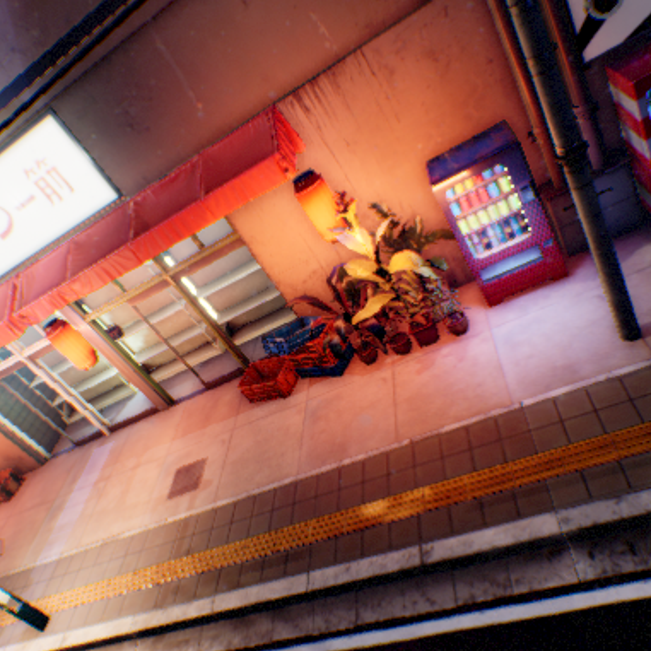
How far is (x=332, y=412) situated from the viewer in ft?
26.7

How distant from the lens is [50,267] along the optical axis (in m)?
8.72

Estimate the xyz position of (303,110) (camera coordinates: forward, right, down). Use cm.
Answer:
(745, -31, -283)

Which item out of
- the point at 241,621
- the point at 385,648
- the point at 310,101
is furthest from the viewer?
the point at 310,101

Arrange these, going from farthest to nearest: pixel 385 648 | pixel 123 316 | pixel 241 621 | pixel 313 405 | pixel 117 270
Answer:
1. pixel 123 316
2. pixel 313 405
3. pixel 117 270
4. pixel 241 621
5. pixel 385 648

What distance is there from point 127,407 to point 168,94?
7173mm

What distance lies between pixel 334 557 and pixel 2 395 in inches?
376

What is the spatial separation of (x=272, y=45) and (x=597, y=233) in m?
4.65

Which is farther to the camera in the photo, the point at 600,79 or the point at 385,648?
the point at 600,79

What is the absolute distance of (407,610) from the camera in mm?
5388

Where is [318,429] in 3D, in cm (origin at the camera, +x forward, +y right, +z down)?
(799, -12, 156)

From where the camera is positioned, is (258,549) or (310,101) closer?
(258,549)

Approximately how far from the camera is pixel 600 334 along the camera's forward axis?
21.7ft

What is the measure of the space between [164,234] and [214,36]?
2617mm

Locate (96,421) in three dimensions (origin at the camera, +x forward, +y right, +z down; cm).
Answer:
(1144, -493, 208)

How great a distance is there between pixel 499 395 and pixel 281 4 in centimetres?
553

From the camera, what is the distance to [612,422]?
562cm

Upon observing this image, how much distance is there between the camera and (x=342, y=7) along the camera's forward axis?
23.0ft

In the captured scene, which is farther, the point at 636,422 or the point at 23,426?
the point at 23,426

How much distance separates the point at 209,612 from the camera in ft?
21.1

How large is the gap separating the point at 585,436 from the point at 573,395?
60 centimetres

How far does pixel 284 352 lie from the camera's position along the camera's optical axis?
824 cm

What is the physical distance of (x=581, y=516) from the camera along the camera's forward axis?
5029 mm
